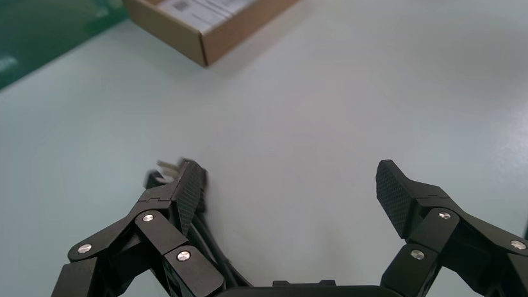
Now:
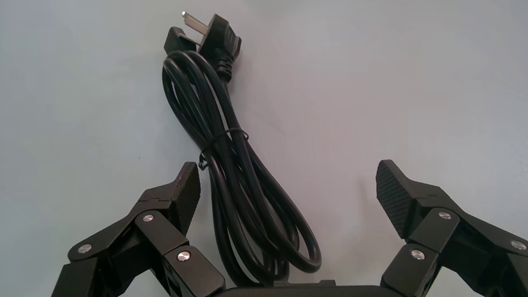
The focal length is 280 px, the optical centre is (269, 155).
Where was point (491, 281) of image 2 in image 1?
on the gripper
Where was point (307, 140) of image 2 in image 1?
[276, 248]
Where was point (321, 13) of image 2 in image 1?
[265, 136]
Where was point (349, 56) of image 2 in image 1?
[293, 169]
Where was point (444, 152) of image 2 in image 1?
[376, 236]
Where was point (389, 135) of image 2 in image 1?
[335, 230]
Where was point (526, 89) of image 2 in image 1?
[419, 173]
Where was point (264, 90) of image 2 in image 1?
[234, 211]
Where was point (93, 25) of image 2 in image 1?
[75, 178]
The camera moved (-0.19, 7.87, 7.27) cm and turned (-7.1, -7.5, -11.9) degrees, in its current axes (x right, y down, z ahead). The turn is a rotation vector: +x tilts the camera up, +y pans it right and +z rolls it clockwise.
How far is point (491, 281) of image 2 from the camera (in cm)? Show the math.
Match in image 1: it moves with the camera, so can't triangulate
Depth by eye ≈ 9.6 cm
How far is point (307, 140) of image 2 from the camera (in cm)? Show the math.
Match in image 1: (276, 248)
Lens distortion: small
With the camera's turn undone = (276, 248) rotated by (7.1, 7.5, 11.9) degrees = (297, 215)
Disparity in y = 215 − 140 = 75 px
Pixels from centre = 215 − 155 = 60 px
Depth = (focal length × move down − pixels from centre × move ahead) / disparity = (280 × 7.87 − 60 × 7.27) / 75 = (2203.6 − 436.2) / 75 = 1767.4 / 75 = 23.6 cm
